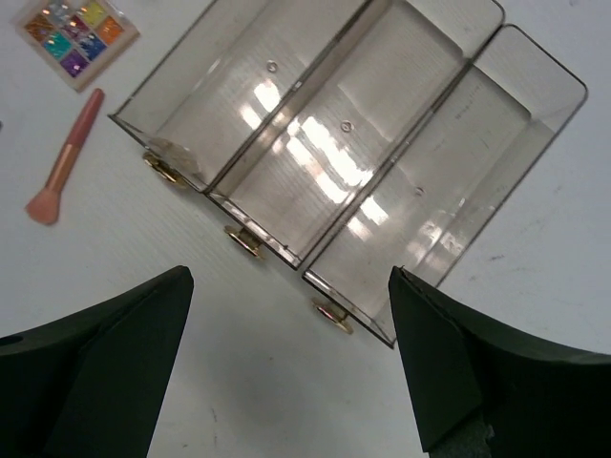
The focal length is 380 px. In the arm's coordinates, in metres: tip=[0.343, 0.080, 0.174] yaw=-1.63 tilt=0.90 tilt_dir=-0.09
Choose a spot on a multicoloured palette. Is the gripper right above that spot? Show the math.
Multicoloured palette: pixel (77, 35)
Going straight down, the gripper lands at: (290, 261)
Gap right in the image: about -0.172 m
Gap up in the image: about 0.176 m
Image right, in the arm's axes = (cos(yaw), sin(yaw)) = (cos(-1.63), sin(-1.63)) = (-0.059, -0.998)
Image up, in the arm's axes = (-sin(yaw), cos(yaw)) = (0.998, -0.059)
Move = gap right * image right + gap up * image up = -0.172 * (-0.059, -0.998) + 0.176 * (0.998, -0.059) = (0.186, 0.161) m
New position = tip + move = (0.343, 0.080) + (0.186, 0.161) = (0.529, 0.241) m
Distance to move = sqrt(0.186^2 + 0.161^2) = 0.246 m
Lined up (within 0.02 m)? 0.246 >= 0.02, so no
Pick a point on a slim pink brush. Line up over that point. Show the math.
Slim pink brush: pixel (43, 207)
Going straight down, the gripper lands at: (290, 261)
Gap right in the image: about -0.199 m
Gap up in the image: about 0.038 m
Image right, in the arm's axes = (cos(yaw), sin(yaw)) = (cos(-1.63), sin(-1.63)) = (-0.059, -0.998)
Image up, in the arm's axes = (-sin(yaw), cos(yaw)) = (0.998, -0.059)
Move = gap right * image right + gap up * image up = -0.199 * (-0.059, -0.998) + 0.038 * (0.998, -0.059) = (0.050, 0.196) m
New position = tip + move = (0.343, 0.080) + (0.050, 0.196) = (0.393, 0.276) m
Distance to move = sqrt(0.050^2 + 0.196^2) = 0.202 m
Already lined up (within 0.02 m)? 0.202 >= 0.02, so no
